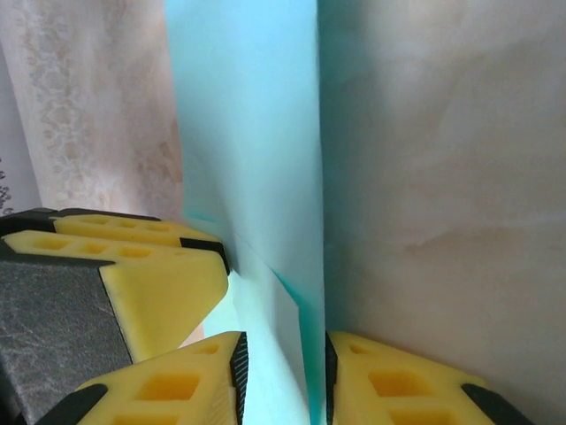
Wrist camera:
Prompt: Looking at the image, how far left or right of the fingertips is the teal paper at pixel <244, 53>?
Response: 1.1 cm left

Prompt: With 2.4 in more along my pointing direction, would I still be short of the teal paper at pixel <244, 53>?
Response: no

